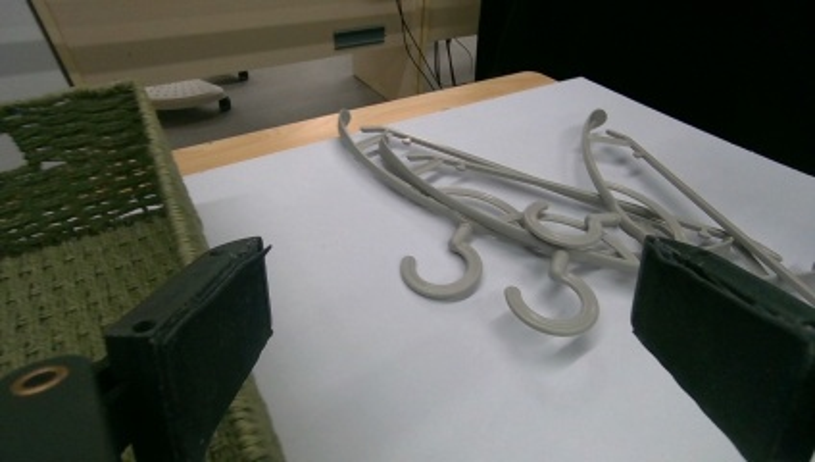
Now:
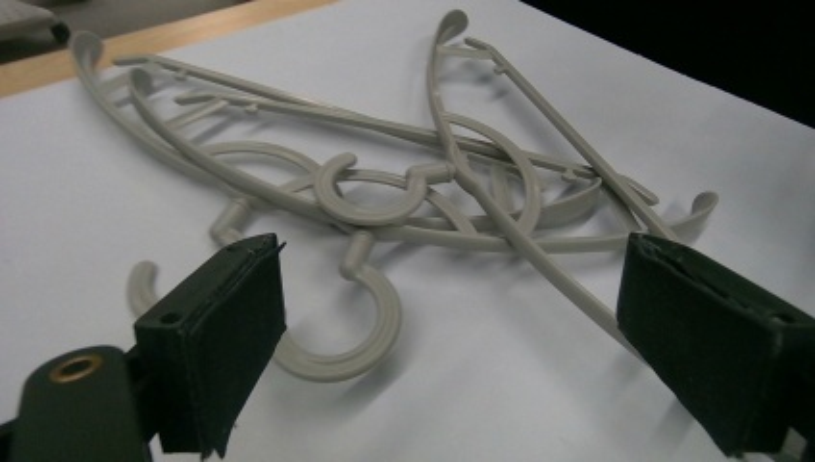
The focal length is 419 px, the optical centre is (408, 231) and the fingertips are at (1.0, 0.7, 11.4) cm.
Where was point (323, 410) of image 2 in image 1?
[543, 360]
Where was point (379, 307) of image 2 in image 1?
[582, 298]
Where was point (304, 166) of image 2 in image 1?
[504, 208]
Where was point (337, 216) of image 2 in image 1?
[546, 239]
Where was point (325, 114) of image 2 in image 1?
[514, 175]
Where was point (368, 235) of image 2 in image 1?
[566, 254]
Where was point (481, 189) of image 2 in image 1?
[642, 234]
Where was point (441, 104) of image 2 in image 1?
[600, 175]
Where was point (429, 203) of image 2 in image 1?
[601, 240]
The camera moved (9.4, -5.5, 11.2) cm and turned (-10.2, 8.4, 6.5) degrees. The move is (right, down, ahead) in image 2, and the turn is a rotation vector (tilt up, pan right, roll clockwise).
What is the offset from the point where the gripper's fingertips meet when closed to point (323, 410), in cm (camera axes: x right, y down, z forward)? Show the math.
In image 1: (543, 360)
Lens distortion: small
Corrected for the turn = (543, 360) rotated by (10.2, -8.4, -6.5) degrees = (483, 267)
Parallax in x = 483 − 323 = 160 px
Pixels from centre = 483 − 408 = 75 px
Depth = (focal length × move right − pixels from centre × move ahead) / parallax = (419 × 9.4 − 75 × 11.2) / 160 = (3938.6 − 840) / 160 = 3098.6 / 160 = 19.4 cm
Right of the camera = (x − centre x) × depth / focal length = (323 − 408) × 19.4 / 419 = -3.9 cm
Down from the camera = (y − centre y) × depth / focal length = (410 − 231) × 19.4 / 419 = 8.3 cm
From the fingertips = (right, down, depth) − fingertips = (-3.9, 8.3, 19.4) − (1.0, 0.7, 11.4) = (-4.9, 7.6, 8.0) cm
If I closed now, would that point be between the fingertips? no
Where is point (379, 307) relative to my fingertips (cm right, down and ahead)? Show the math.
In image 1: (582, 298)
Lens distortion: small
Corrected for the turn = (582, 298) rotated by (10.2, -8.4, -6.5) degrees = (514, 206)
Parallax in x = 514 − 379 = 135 px
Pixels from centre = 514 − 408 = 106 px
Depth = (focal length × move right − pixels from centre × move ahead) / parallax = (419 × 9.4 − 106 × 11.2) / 135 = (3938.6 − 1187.2) / 135 = 2751.4 / 135 = 20.4 cm
Right of the camera = (x − centre x) × depth / focal length = (379 − 408) × 20.4 / 419 = -1.4 cm
Down from the camera = (y − centre y) × depth / focal length = (307 − 231) × 20.4 / 419 = 3.7 cm
From the fingertips = (right, down, depth) − fingertips = (-1.4, 3.7, 20.4) − (1.0, 0.7, 11.4) = (-2.4, 3.0, 9.0) cm
If I closed now, would that point be between the fingertips? no
